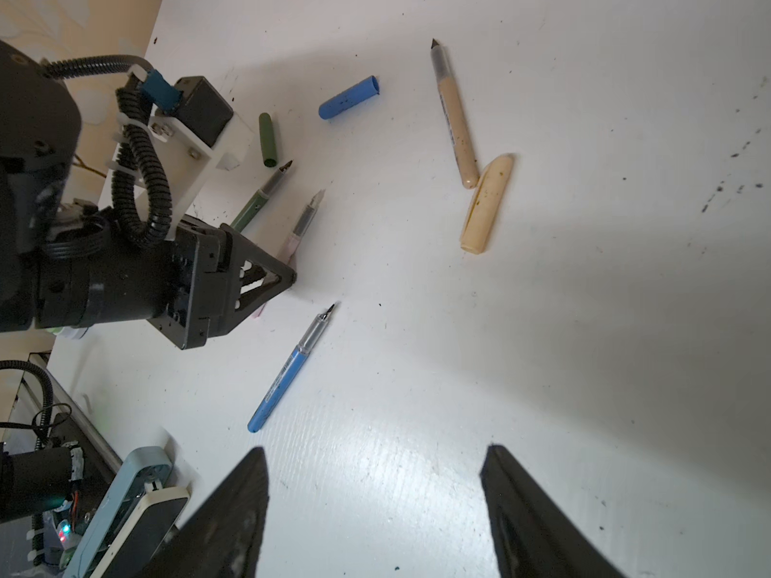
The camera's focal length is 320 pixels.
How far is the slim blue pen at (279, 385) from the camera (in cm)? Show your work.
Actual size ≈ 12.2 cm
Edges: (249, 430), (334, 303)
Size in the image = √((334 - 249)² + (430 - 303)²) = 153 px
Depth = focal length × actual size / size in the image = 320 × 12.2 / 153 = 25.5 cm
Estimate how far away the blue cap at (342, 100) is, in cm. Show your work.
Actual size ≈ 5.8 cm
Edges: (319, 113), (377, 83)
Size in the image = √((377 - 319)² + (113 - 83)²) = 65 px
Depth = focal length × actual size / size in the image = 320 × 5.8 / 65 = 28.6 cm
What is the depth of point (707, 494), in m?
0.136
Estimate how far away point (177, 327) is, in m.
0.199
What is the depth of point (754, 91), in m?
0.152
